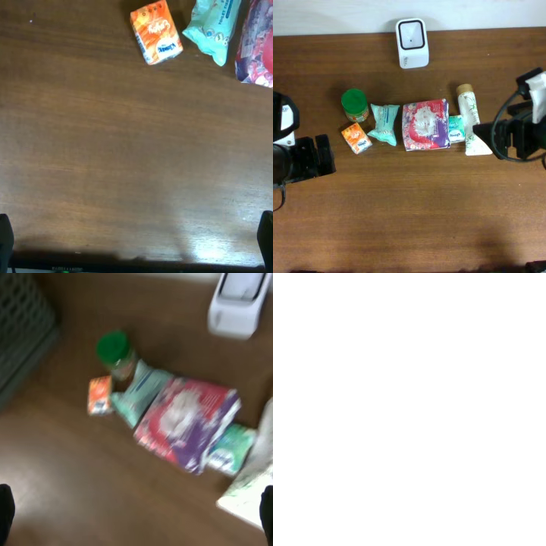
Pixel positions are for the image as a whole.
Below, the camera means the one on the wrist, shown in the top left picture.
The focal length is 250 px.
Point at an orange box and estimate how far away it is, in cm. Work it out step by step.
Position in the image: (156, 32)
Opposite edges: (137, 39), (174, 25)
Size in the image = √((174 − 137)² + (39 − 25)²) = 40 px
Actual size ≈ 5.5 cm
Depth = focal length × actual size / size in the image = 250 × 5.5 / 40 = 34.4 cm
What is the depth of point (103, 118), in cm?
37.5
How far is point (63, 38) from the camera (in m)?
0.353
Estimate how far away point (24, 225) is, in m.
0.377
